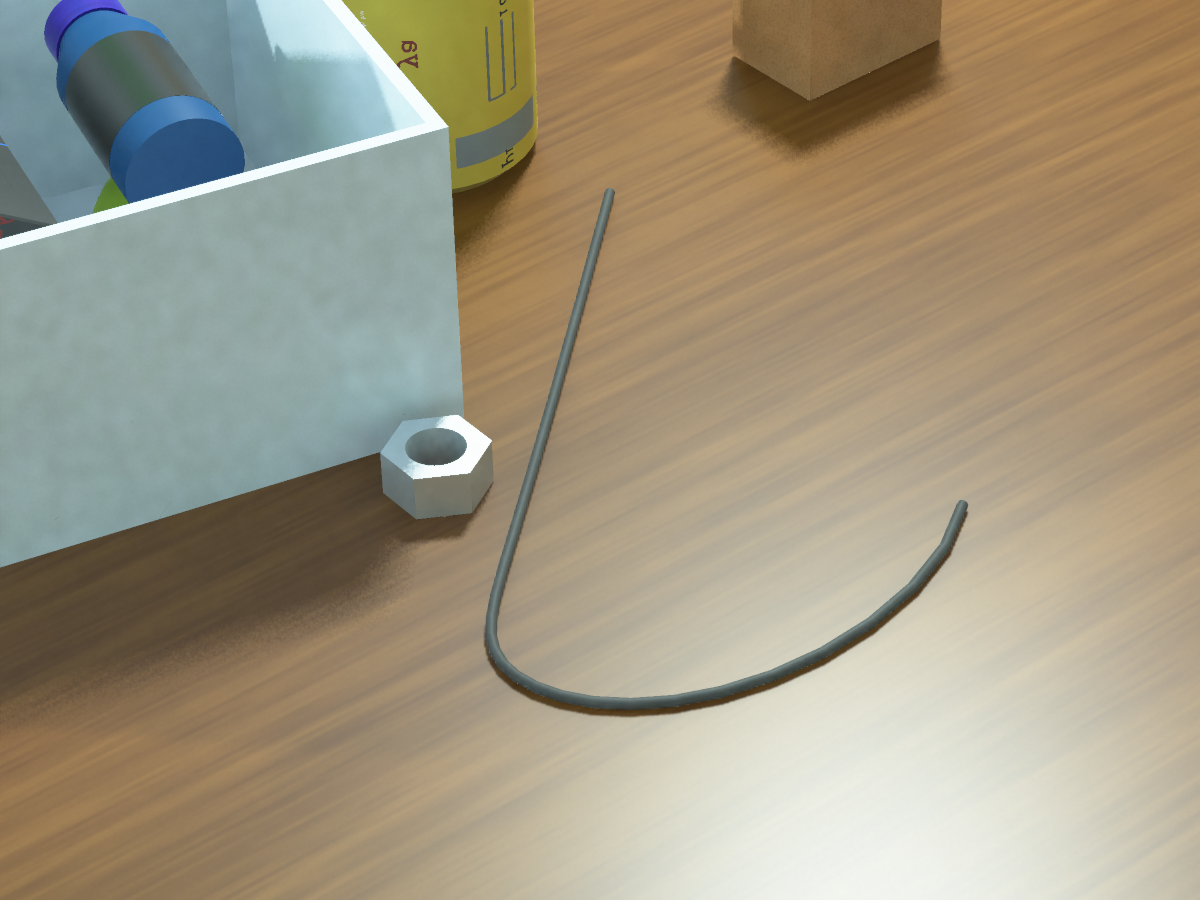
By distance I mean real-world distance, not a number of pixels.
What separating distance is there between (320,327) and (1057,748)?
0.907ft

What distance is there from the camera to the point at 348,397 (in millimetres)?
1222

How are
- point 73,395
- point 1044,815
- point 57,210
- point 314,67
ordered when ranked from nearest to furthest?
point 1044,815 < point 73,395 < point 314,67 < point 57,210

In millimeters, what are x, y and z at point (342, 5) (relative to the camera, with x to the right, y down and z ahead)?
(-86, -149, 1240)

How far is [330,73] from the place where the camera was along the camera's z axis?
125.9 centimetres

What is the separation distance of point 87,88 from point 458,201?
171mm

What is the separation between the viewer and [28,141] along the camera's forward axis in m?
1.346

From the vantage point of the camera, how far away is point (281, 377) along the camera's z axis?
47.44 inches

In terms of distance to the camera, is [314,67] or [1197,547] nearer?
[1197,547]

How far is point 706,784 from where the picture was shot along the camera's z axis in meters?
1.108

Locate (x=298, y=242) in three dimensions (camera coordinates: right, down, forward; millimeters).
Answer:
(-96, -66, 1178)

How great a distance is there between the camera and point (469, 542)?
1202 mm

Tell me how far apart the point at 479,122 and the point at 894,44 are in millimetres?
182

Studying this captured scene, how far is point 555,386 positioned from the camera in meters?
1.262

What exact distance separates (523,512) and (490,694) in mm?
87

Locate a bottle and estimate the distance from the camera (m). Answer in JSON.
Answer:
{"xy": [137, 101], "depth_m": 1.224}

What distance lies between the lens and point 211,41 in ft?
4.451

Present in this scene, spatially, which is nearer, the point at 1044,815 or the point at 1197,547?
the point at 1044,815
